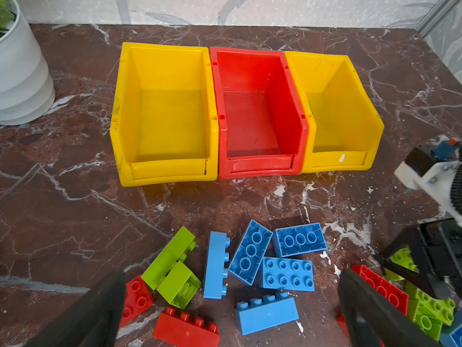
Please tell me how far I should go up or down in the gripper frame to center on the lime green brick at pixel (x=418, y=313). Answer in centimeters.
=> down: 18.8 centimeters
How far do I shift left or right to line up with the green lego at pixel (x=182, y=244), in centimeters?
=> left: 5.3 centimeters
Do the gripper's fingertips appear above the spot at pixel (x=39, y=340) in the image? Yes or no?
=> yes
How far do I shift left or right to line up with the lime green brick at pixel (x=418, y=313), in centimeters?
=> right: 23.3 centimeters
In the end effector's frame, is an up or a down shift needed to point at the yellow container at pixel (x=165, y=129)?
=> down
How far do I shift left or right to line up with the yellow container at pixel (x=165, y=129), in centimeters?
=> left: 9.9 centimeters
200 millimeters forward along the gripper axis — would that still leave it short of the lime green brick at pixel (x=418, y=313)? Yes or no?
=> no
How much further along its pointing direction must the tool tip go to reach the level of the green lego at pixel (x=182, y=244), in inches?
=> 4.6 inches
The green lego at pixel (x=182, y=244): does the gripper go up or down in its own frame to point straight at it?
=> down
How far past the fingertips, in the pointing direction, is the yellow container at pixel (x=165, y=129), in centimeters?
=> 26.1 centimeters
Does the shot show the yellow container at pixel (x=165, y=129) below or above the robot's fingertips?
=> above
